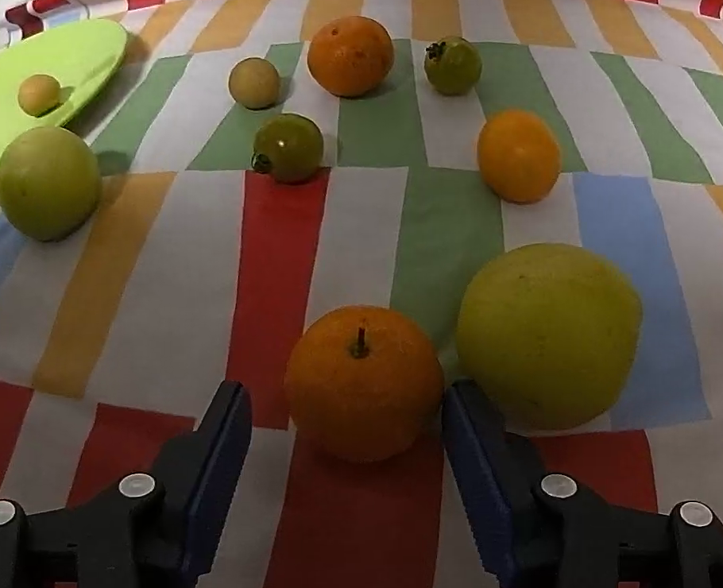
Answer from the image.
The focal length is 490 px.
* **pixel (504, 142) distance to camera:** 16.7 cm
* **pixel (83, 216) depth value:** 18.5 cm
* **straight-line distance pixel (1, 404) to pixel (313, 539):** 12.5 cm
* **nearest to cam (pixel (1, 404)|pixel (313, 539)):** Pixel (313, 539)
